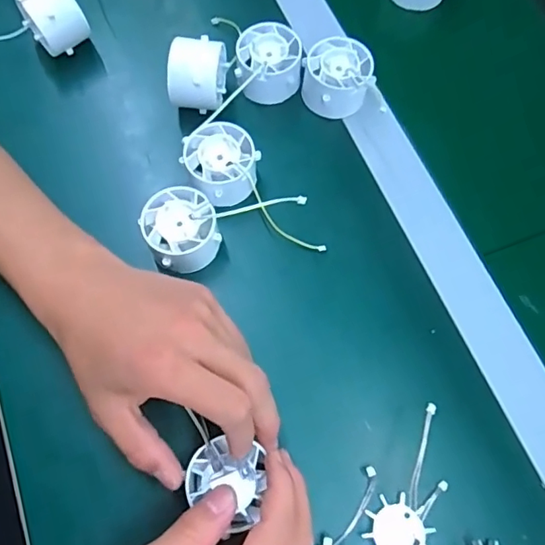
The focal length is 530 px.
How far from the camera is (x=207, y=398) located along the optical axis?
0.268 meters

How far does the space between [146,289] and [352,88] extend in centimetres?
21.4

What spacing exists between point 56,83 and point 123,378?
0.290 metres

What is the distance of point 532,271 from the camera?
38.9 centimetres

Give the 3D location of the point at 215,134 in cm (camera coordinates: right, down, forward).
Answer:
(-4.0, -9.7, 36.7)

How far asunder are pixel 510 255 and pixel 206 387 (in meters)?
0.252

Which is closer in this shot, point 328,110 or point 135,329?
point 135,329

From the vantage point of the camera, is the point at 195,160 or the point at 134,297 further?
the point at 195,160

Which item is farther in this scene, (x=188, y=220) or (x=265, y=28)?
(x=265, y=28)

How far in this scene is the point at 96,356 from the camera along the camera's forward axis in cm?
27.7

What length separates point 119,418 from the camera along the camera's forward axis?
28.1 cm

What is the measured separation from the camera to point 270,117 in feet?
1.368

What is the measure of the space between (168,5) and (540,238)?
0.362 meters

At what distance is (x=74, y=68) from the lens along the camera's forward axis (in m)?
0.432

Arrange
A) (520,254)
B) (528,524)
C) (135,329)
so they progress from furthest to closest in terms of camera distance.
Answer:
(520,254)
(528,524)
(135,329)

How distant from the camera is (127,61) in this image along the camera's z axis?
436 millimetres

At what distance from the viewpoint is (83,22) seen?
0.404m

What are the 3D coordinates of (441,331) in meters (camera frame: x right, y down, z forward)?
(0.112, 0.039, 0.358)

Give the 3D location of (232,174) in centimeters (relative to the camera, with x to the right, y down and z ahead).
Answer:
(-2.8, -6.7, 36.0)

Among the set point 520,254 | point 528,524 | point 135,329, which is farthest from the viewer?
point 520,254

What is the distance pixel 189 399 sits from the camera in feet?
0.876

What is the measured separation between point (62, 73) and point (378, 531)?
0.413 metres

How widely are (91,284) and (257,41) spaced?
8.87 inches
